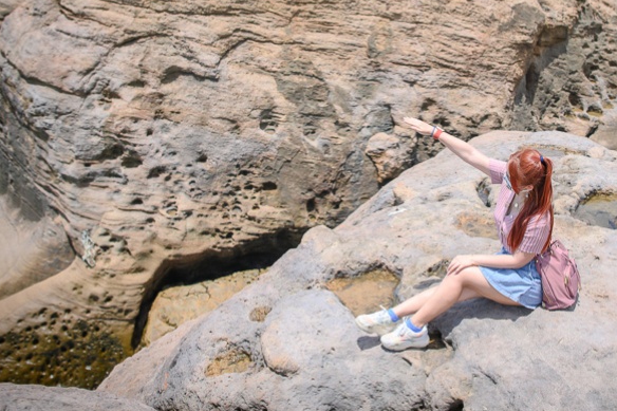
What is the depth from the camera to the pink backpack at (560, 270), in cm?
326.4
